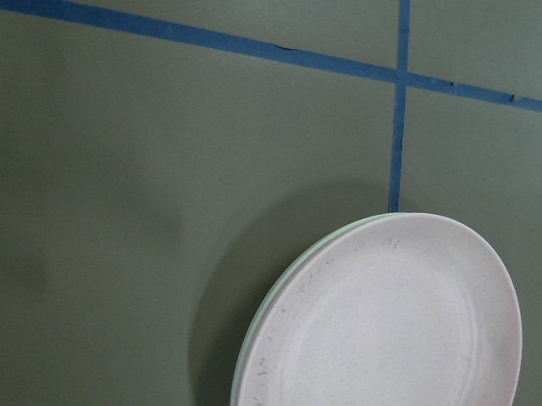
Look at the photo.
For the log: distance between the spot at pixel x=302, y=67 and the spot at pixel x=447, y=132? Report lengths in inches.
5.2 inches
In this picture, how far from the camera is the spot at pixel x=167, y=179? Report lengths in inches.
8.6 inches
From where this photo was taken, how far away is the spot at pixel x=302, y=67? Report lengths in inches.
9.8 inches
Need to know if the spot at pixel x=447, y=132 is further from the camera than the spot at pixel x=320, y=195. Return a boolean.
True
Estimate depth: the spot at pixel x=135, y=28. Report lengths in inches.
8.2 inches
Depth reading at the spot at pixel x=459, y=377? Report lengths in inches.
11.6 inches
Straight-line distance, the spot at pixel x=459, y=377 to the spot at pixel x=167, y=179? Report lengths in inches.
10.1 inches
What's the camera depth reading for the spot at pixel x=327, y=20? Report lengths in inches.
10.0 inches
